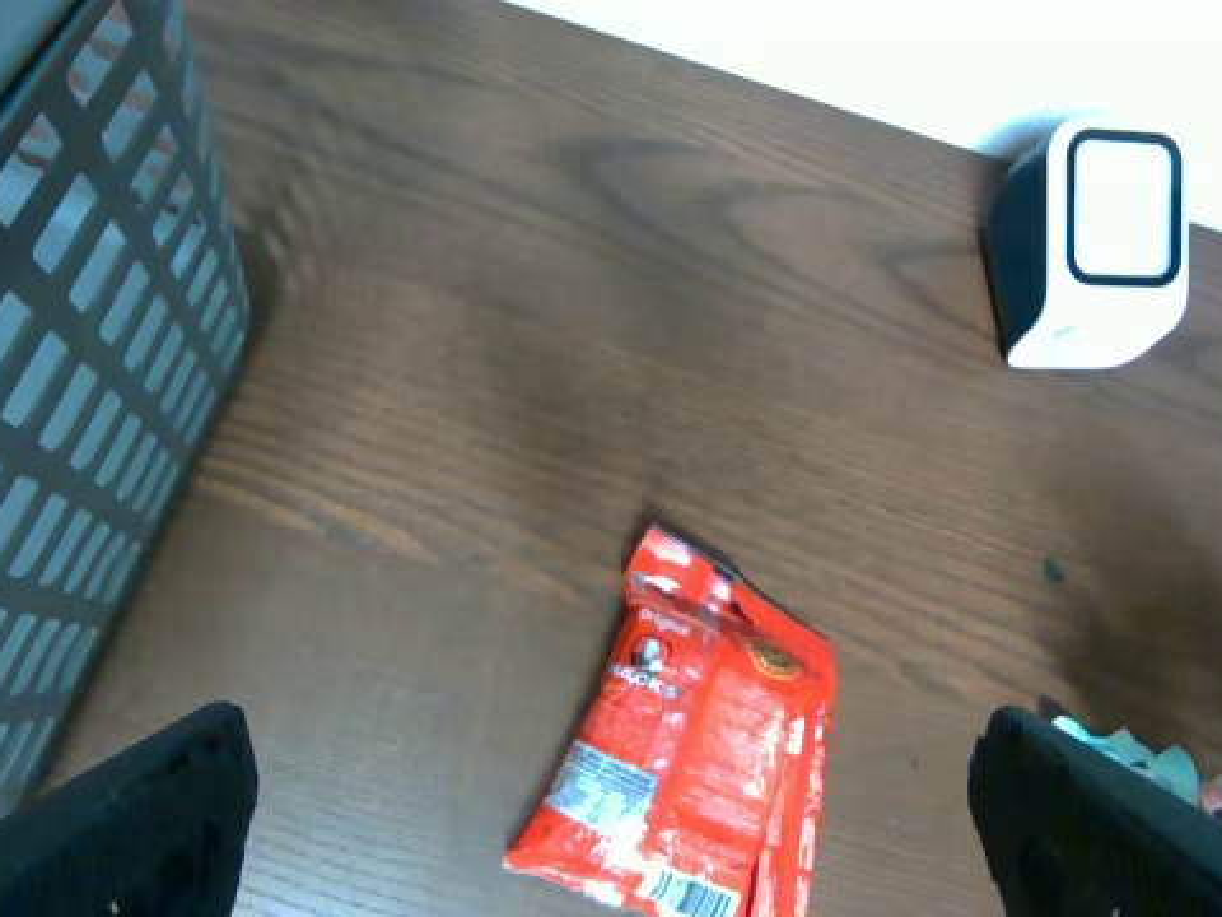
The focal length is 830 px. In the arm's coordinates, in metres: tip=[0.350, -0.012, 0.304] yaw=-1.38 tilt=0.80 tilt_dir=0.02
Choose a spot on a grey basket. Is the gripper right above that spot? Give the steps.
Grey basket: at (21, 309)
Where the gripper would land: (482, 743)
Gap right in the picture ~ -0.128 m
Gap up in the picture ~ 0.100 m
Picture right, in the arm's axes = (cos(yaw), sin(yaw)) = (cos(-1.38), sin(-1.38)) = (0.190, -0.982)
Picture up, in the arm's axes = (-sin(yaw), cos(yaw)) = (0.982, 0.190)
Move = gap right * picture right + gap up * picture up = -0.128 * (0.190, -0.982) + 0.100 * (0.982, 0.190) = (0.074, 0.145) m
Target = tip + move = (0.350, -0.012) + (0.074, 0.145) = (0.424, 0.133) m
Length of the move = sqrt(0.074**2 + 0.145**2) = 0.163 m
Lined up (within 0.02 m)? 0.163 >= 0.02, so no
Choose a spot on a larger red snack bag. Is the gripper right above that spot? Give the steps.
Larger red snack bag: at (678, 818)
Where the gripper would land: (482, 743)
Gap right in the picture ~ 0.086 m
Gap up in the picture ~ -0.030 m
Picture right, in the arm's axes = (cos(yaw), sin(yaw)) = (cos(-1.38), sin(-1.38)) = (0.190, -0.982)
Picture up, in the arm's axes = (-sin(yaw), cos(yaw)) = (0.982, 0.190)
Move = gap right * picture right + gap up * picture up = 0.086 * (0.190, -0.982) + (-0.030) * (0.982, 0.190) = (-0.013, -0.090) m
Target = tip + move = (0.350, -0.012) + (-0.013, -0.090) = (0.337, -0.102) m
Length of the move = sqrt((-0.013)**2 + (-0.090)**2) = 0.091 m
Lined up (within 0.02 m)? 0.091 >= 0.02, so no
